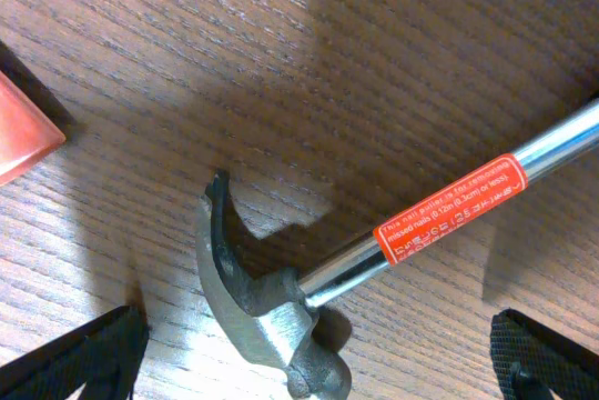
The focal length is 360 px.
Query: Which way is the hammer from the fingertips, left or right, and how far? In meters, please. A rough figure will do.
Result: 0.01 m to the left.
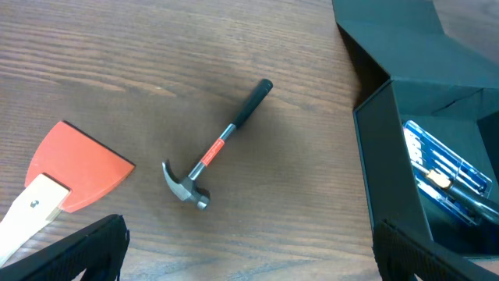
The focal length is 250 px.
Query: Which way is the orange scraper from the fingertips, left or right, and how far?
[A] 0.18 m to the left
[B] 0.18 m to the right
Result: A
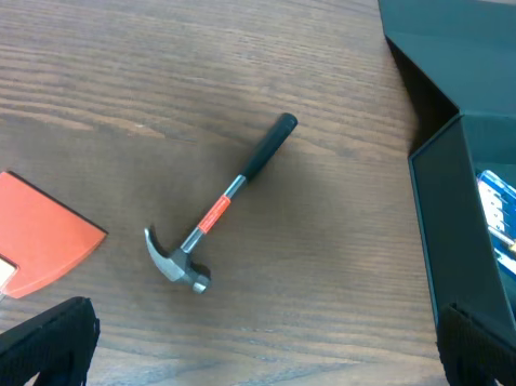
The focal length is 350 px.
Query: Which way is the orange scraper from the fingertips, left or right, and how far?
[A] 0.18 m to the left
[B] 0.18 m to the right
Result: A
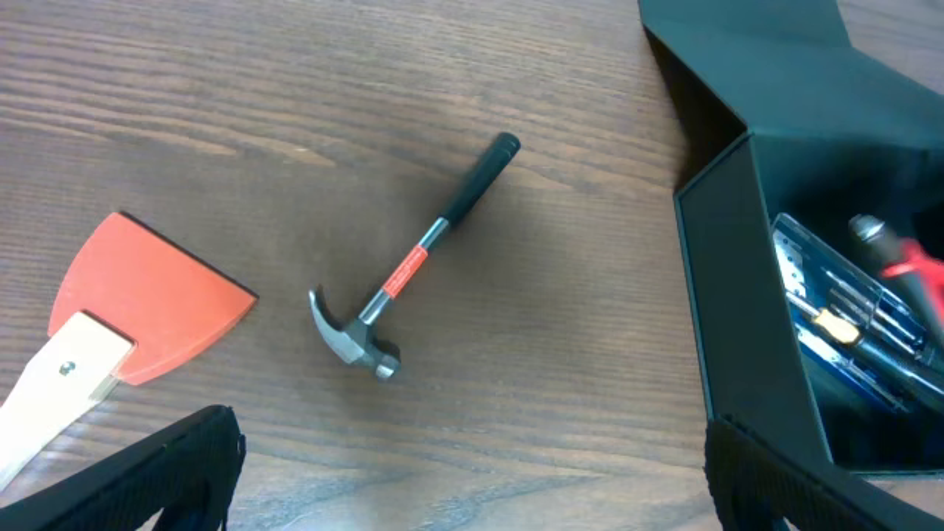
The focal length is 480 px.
Query: Which way is the orange scraper from the fingertips, left or right, and how far?
[A] 0.18 m to the left
[B] 0.18 m to the right
Result: A
